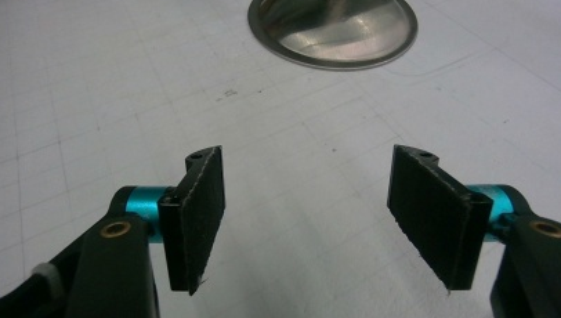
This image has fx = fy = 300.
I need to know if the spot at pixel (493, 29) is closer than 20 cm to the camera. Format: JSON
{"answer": false}
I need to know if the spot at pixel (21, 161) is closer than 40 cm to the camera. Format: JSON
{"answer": true}
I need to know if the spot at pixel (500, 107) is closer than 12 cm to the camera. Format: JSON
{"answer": false}
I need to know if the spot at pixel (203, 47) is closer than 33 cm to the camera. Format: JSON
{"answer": true}
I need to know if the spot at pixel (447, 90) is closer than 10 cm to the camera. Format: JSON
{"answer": false}
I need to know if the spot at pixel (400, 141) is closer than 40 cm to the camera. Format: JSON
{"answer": true}
